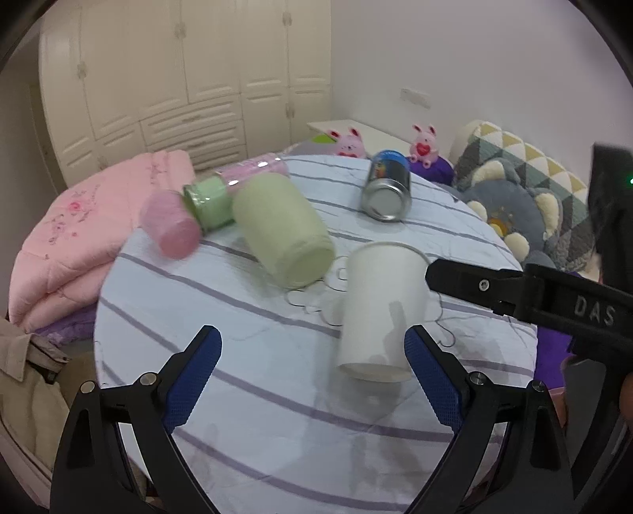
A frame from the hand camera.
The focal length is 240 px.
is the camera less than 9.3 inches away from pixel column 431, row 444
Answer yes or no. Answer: yes
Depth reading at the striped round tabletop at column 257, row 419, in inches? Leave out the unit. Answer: 5.6
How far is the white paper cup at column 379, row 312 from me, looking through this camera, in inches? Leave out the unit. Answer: 5.6
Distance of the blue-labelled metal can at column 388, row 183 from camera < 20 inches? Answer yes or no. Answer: yes
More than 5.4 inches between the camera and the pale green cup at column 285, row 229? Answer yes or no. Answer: yes
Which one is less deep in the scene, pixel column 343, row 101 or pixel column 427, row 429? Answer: pixel column 427, row 429
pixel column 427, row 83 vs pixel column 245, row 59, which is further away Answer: pixel column 245, row 59
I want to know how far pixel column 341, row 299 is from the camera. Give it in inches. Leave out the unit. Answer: 8.6
